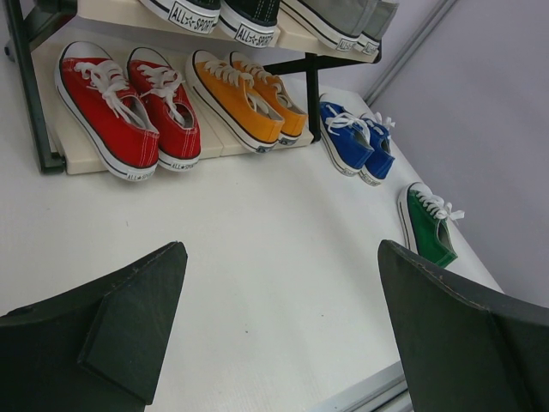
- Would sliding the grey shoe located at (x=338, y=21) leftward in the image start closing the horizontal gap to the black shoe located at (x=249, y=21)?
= yes
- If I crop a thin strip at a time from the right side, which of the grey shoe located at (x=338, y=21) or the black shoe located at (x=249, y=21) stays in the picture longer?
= the black shoe
